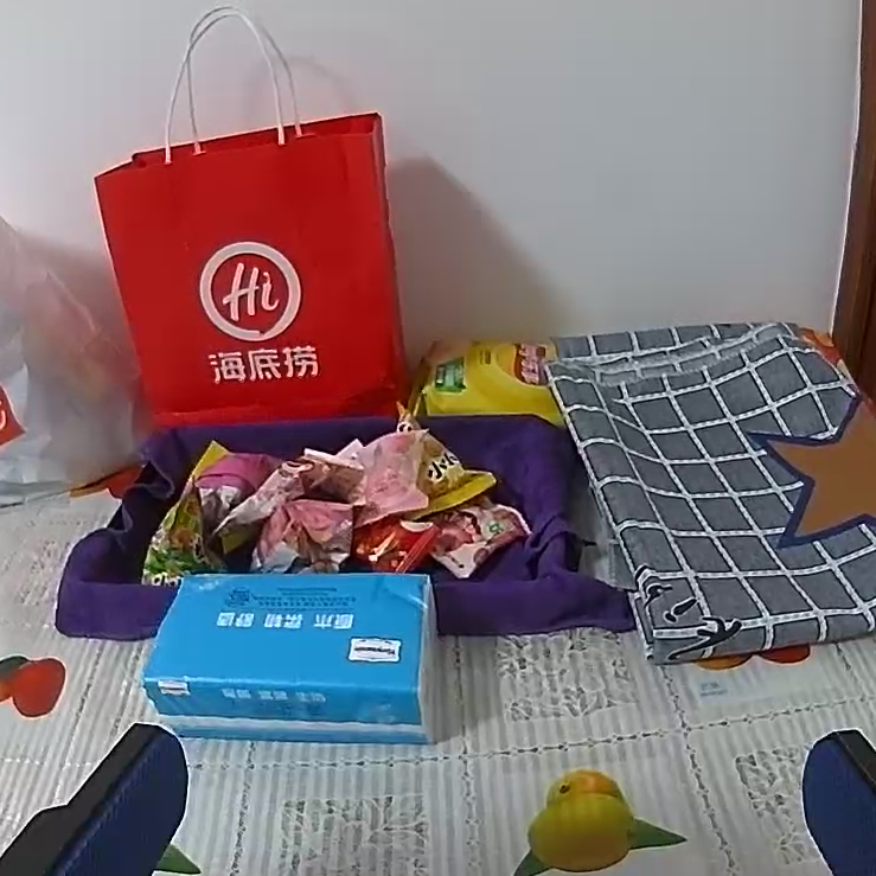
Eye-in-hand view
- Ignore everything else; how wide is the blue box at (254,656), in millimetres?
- roughly 92 millimetres
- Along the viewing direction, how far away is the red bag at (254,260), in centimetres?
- roughly 51.7 centimetres
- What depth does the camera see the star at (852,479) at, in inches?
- roughly 20.3 inches
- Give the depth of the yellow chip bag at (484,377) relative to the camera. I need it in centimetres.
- roughly 62.9 centimetres
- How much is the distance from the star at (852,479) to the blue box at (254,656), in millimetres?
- roughly 441 millimetres
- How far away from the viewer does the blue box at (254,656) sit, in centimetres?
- roughly 36.6 centimetres
